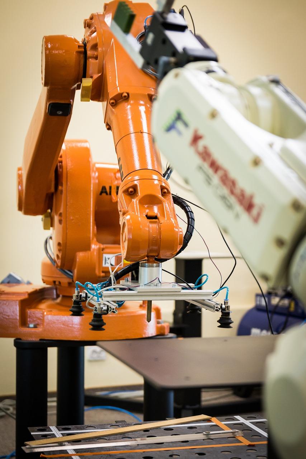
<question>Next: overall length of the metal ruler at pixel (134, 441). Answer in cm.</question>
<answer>The longest visible dimension of the metal ruler at pixel (134, 441) is 50 cm.</answer>
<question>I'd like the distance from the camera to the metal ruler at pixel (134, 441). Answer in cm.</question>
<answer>The camera sees the metal ruler at pixel (134, 441) at a depth of 182 cm.</answer>
